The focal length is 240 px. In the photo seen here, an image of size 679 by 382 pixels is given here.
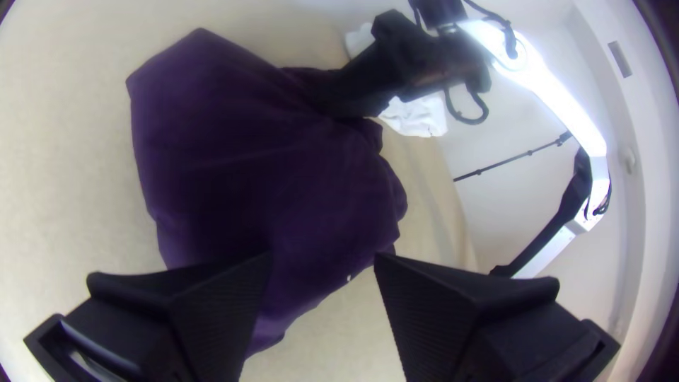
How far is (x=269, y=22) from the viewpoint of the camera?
285 millimetres

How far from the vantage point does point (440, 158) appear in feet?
2.00

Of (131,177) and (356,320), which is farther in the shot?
(356,320)

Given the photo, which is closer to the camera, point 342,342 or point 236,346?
point 236,346

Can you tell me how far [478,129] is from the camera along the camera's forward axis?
1.46 meters

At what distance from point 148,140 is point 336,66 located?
0.33 metres

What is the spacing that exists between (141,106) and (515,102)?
1.94m

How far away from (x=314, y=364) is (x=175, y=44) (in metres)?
0.33

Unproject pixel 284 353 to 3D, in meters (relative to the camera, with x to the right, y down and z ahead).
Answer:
(-0.031, 0.130, 0.170)

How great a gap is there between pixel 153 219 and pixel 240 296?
10.5cm

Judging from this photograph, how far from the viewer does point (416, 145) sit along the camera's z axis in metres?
0.49

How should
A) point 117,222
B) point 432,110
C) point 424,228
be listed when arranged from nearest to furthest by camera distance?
point 117,222, point 424,228, point 432,110

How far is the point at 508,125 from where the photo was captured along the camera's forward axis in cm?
131.0

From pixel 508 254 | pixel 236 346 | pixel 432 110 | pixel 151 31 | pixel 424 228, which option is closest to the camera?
pixel 236 346

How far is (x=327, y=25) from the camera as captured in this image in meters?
0.40

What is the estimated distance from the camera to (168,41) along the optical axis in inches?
6.68

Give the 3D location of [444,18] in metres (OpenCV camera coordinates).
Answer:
(0.137, -0.200, 0.194)

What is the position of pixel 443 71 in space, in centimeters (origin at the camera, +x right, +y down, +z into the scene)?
(13.1, -13.5, 21.6)

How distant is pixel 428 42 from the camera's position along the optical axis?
208mm

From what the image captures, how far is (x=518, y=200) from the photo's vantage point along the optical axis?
1.19m

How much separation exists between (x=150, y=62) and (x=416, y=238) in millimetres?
421

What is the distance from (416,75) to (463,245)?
1.708 ft

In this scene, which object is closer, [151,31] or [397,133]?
[151,31]
